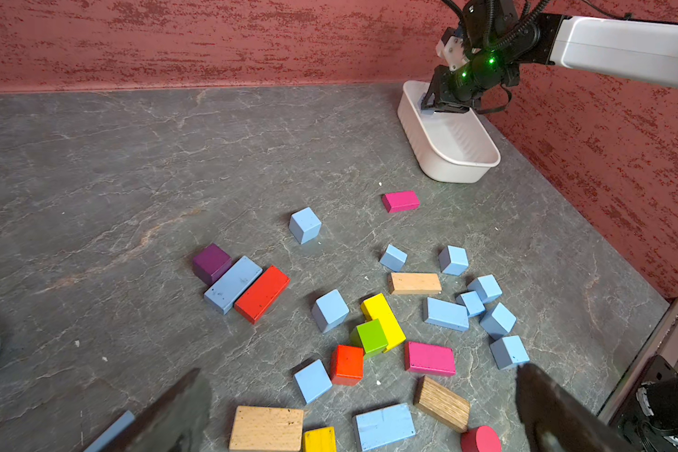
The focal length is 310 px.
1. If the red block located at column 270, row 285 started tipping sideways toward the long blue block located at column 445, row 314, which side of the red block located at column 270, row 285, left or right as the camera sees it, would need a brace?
right
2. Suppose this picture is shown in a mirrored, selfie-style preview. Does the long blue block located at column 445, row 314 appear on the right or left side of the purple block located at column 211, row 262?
left
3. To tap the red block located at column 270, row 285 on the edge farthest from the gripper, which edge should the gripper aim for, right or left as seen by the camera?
left
